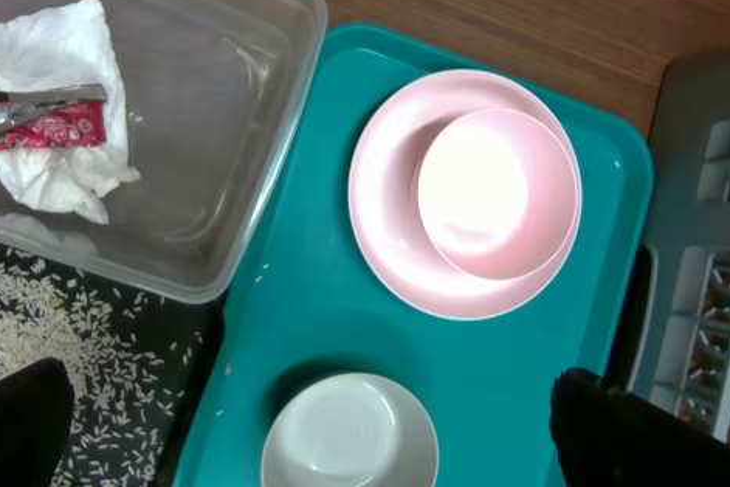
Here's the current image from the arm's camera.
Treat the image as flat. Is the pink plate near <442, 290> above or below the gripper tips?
In the image, the pink plate near <442, 290> is above the gripper tips.
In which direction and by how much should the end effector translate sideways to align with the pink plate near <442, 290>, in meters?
Around 0.096 meters right.
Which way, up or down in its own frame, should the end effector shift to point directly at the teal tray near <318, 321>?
It's down in the gripper's frame.
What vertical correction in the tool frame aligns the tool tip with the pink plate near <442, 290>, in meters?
The gripper should go 0.151 meters down.
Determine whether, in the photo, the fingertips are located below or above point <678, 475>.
The fingertips appear above point <678, 475> in the photo.
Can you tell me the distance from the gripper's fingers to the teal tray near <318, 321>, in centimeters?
Looks like 28.6 centimeters.
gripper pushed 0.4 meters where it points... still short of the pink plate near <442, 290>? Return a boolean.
False
